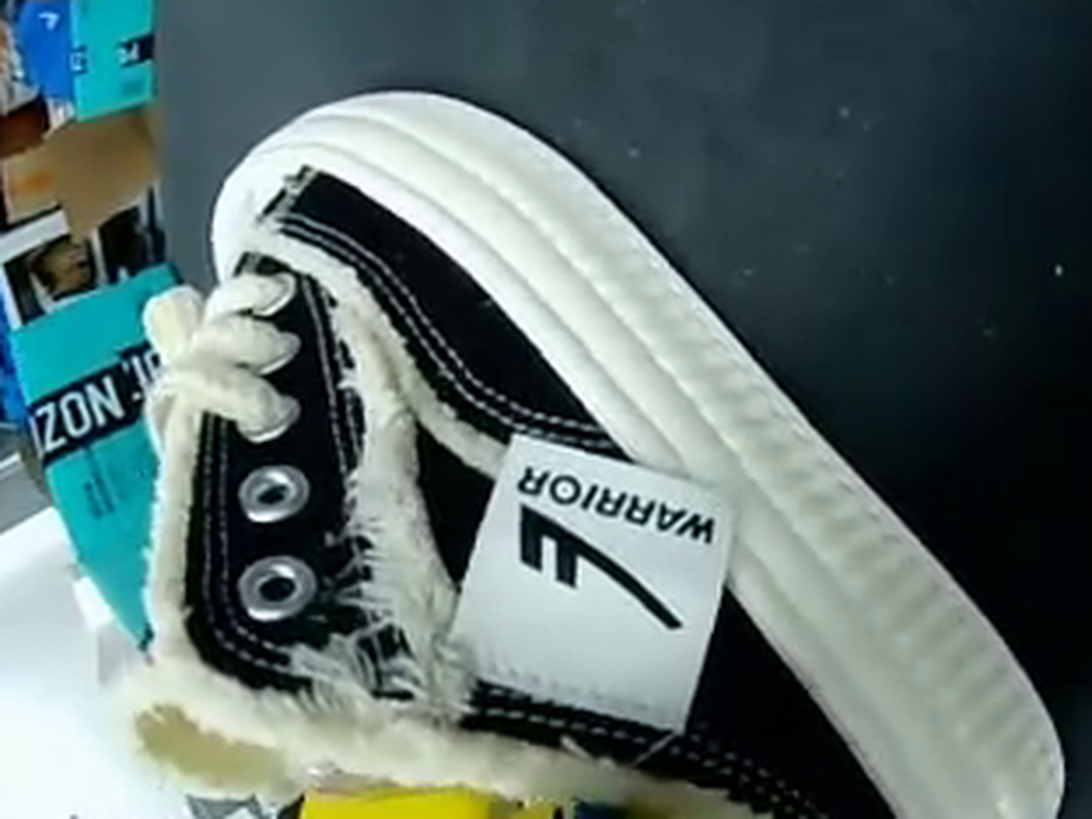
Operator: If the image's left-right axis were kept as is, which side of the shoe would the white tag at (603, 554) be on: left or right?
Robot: right
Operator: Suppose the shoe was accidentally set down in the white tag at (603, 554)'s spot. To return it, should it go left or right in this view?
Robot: left
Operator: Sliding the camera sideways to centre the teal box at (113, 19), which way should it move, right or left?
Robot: left
